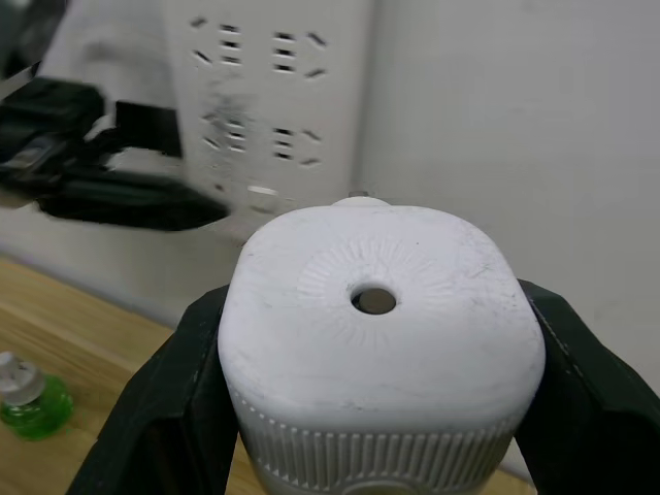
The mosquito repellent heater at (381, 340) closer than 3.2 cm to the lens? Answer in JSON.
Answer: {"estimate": false}
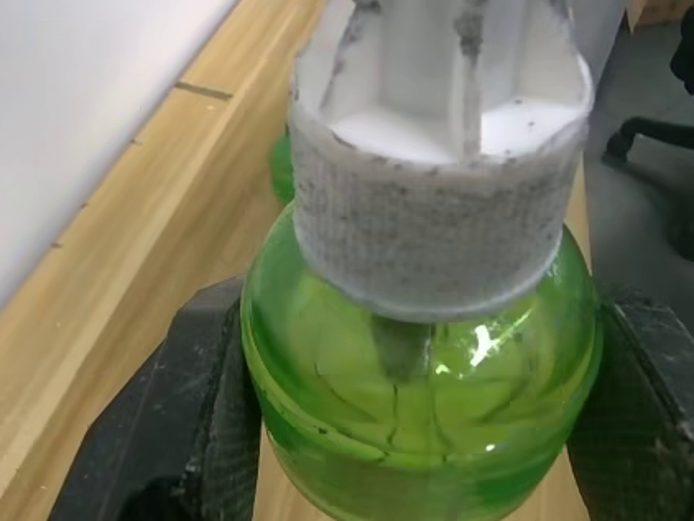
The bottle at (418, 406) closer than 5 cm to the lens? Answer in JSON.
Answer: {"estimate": false}
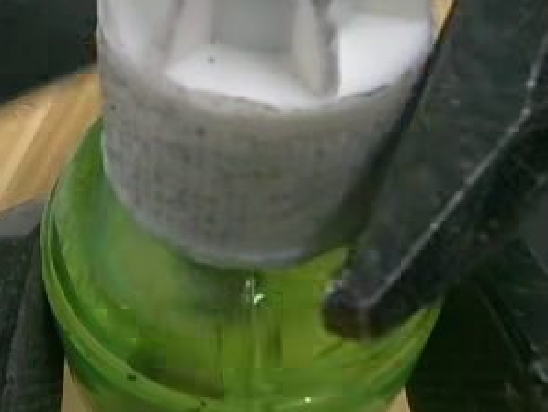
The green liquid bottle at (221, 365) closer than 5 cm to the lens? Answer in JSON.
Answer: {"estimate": false}
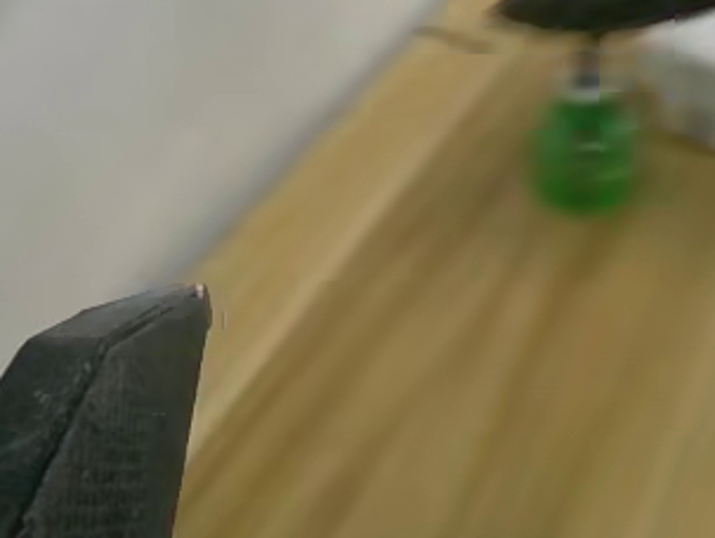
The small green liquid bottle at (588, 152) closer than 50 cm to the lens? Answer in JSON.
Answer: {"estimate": true}
